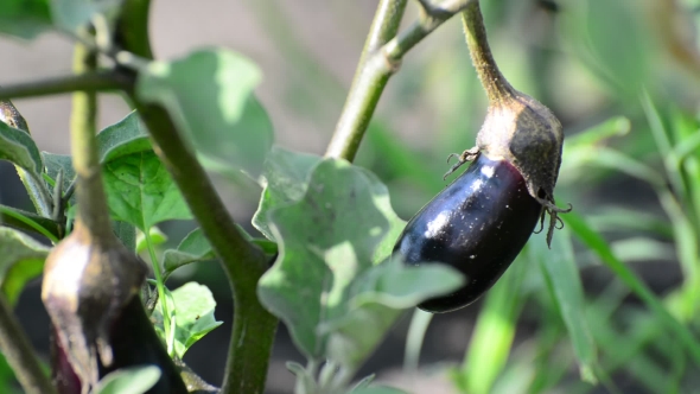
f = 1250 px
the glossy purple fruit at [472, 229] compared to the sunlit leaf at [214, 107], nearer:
the sunlit leaf
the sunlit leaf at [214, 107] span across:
5.5 centimeters
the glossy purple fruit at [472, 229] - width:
6.0 centimeters
